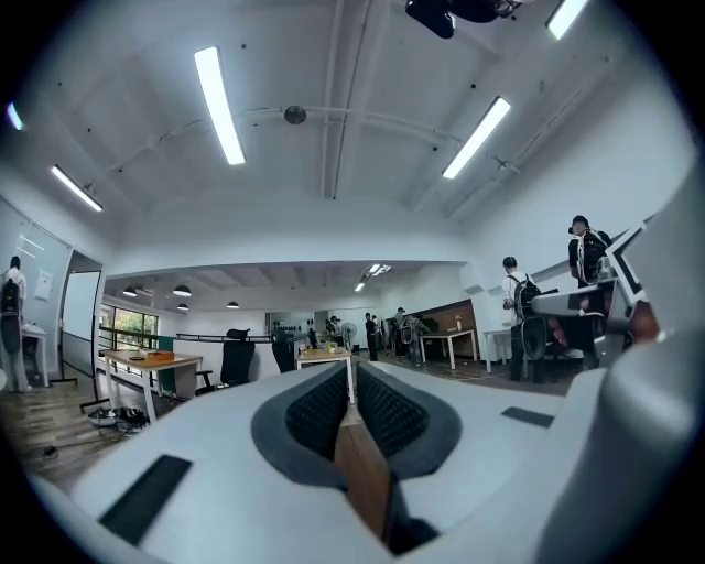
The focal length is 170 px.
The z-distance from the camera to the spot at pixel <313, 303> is 4832 millimeters.
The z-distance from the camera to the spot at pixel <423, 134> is 1701 millimeters.
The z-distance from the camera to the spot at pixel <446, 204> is 3021 millimeters.
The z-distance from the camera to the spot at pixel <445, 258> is 2911 millimeters.
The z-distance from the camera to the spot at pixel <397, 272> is 5670 millimeters.
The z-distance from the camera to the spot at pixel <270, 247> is 2416 millimeters.
